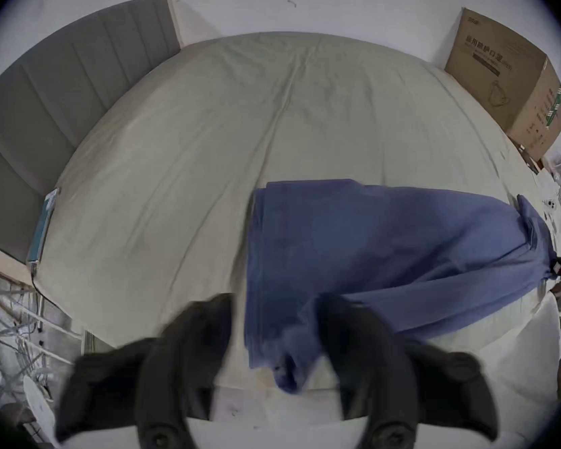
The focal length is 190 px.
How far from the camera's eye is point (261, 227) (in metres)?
0.17

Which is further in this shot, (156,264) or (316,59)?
(316,59)

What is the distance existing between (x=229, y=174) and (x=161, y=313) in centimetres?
16.3

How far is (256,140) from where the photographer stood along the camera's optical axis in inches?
9.17

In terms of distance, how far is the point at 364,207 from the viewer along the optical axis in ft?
0.59

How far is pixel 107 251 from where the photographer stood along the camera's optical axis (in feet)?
0.55

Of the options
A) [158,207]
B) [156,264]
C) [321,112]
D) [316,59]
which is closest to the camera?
[156,264]

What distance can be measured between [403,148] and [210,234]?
281 millimetres

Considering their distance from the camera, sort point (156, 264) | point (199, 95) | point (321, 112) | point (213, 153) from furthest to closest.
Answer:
point (199, 95) > point (321, 112) > point (213, 153) > point (156, 264)

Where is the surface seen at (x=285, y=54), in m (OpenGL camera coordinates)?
(0.017, 0.485, -0.404)

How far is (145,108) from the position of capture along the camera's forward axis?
30.6 centimetres

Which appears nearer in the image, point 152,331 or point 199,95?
point 152,331

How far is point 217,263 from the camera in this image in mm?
164

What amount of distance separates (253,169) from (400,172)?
18.5cm

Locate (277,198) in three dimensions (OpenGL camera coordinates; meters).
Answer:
(-0.003, 0.025, -0.185)

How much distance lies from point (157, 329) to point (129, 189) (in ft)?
0.61

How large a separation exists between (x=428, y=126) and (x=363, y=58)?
1.232ft

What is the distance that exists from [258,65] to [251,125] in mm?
269

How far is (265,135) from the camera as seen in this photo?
236mm

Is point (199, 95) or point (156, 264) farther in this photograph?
point (199, 95)

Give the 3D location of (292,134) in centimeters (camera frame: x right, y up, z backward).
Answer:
(1.6, 12.0, -23.7)

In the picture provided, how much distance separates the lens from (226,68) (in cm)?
36.1

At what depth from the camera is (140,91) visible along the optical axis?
0.37m
